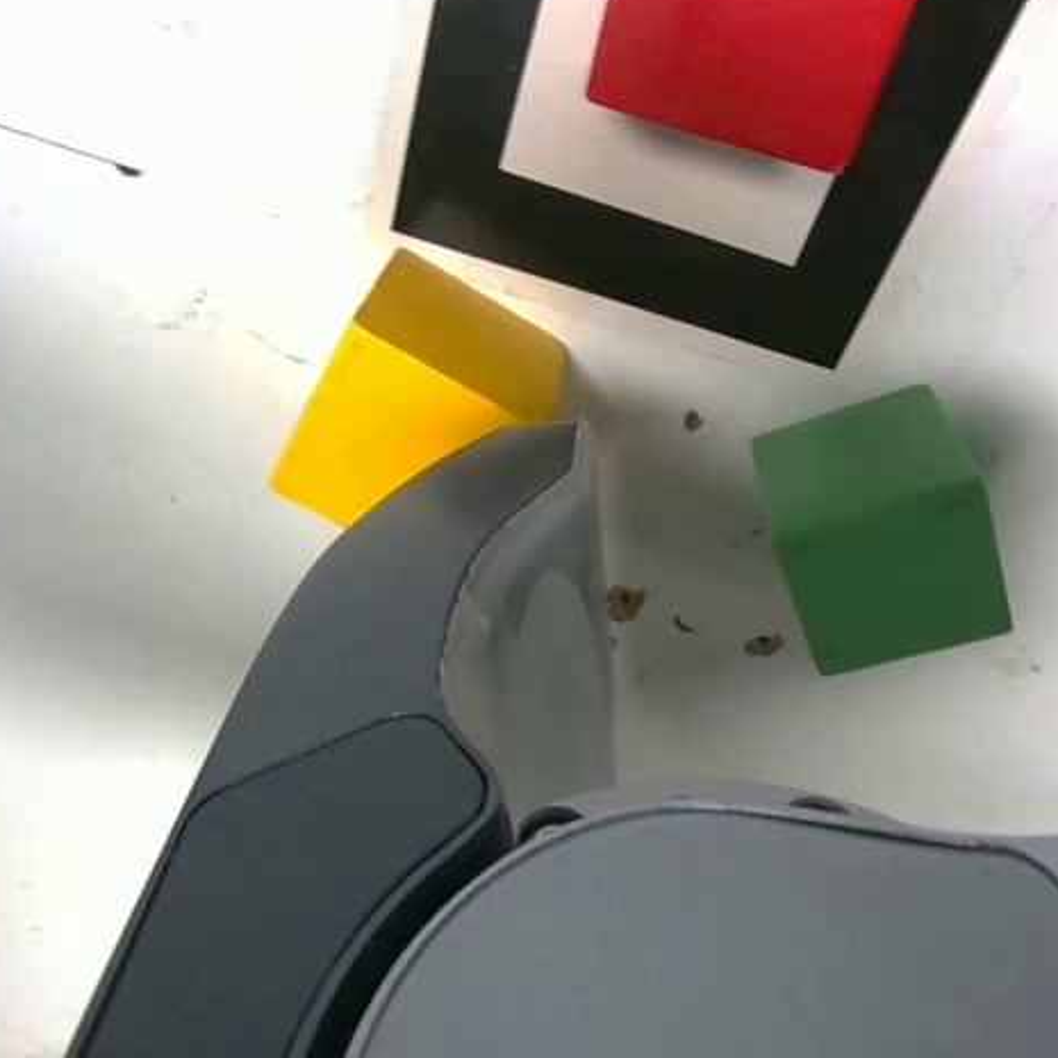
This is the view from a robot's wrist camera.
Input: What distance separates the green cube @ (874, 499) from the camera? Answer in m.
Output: 0.166 m.
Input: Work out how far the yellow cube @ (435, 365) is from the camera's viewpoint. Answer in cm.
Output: 15.4 cm.
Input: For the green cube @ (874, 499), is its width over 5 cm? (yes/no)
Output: No.
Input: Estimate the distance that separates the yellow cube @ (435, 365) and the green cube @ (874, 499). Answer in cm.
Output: 8.4 cm.
